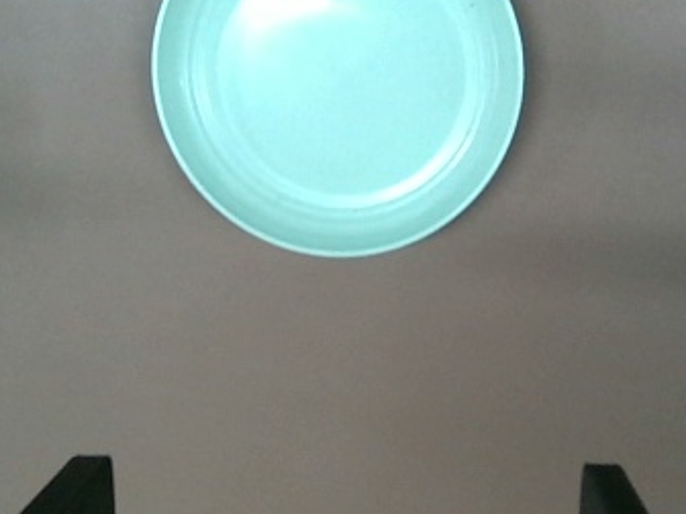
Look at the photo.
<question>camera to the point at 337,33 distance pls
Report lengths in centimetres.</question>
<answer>roughly 42.8 centimetres</answer>
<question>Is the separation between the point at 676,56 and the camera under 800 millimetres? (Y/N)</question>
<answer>Y</answer>
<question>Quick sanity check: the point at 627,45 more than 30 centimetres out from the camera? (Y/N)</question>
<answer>Y</answer>
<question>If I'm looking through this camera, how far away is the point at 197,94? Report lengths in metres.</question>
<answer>roughly 0.442 metres</answer>
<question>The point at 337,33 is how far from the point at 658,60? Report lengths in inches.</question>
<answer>roughly 6.9 inches</answer>
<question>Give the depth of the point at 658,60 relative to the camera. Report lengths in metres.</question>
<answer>roughly 0.416 metres</answer>
